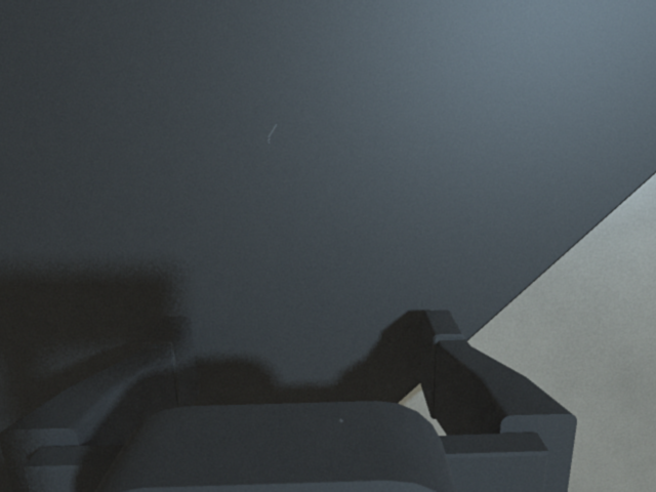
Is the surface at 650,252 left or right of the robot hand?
right
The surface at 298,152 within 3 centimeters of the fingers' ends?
no
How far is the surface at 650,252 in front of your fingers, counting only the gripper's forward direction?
7 millimeters
